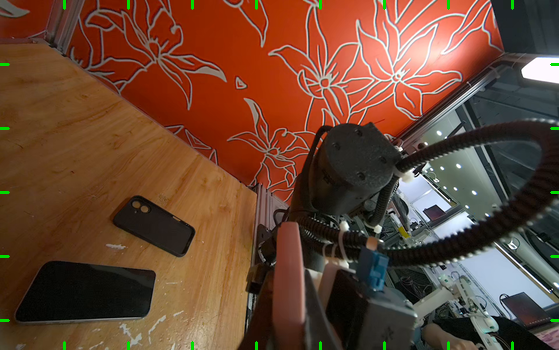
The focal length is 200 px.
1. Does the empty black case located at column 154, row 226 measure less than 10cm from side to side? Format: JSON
{"result": true}
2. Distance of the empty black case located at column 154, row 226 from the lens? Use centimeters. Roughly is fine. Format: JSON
{"result_cm": 42}
